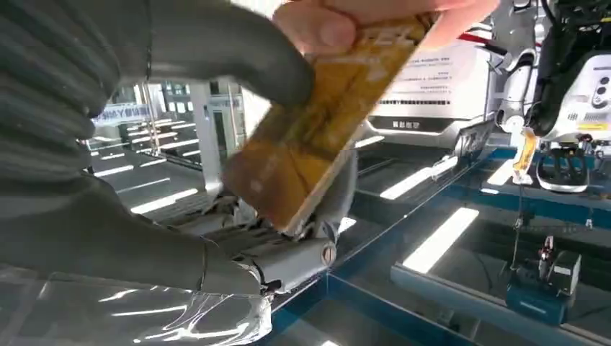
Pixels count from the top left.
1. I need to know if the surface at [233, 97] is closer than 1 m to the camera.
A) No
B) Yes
A)
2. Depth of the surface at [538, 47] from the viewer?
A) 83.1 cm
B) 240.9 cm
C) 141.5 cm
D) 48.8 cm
C)
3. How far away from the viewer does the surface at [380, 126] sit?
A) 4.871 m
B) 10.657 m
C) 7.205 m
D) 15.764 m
C)
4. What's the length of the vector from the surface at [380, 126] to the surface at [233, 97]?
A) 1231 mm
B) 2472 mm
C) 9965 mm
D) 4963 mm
D)
